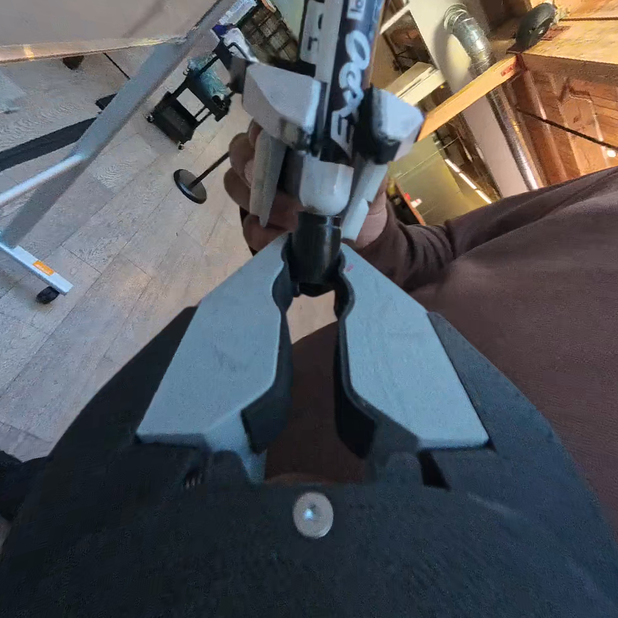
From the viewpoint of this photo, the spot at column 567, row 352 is eight inches away.
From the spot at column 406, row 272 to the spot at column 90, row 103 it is eighty-two inches.
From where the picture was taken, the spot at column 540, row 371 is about eight inches away.
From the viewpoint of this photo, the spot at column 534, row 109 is one hundred seventy-nine inches away.
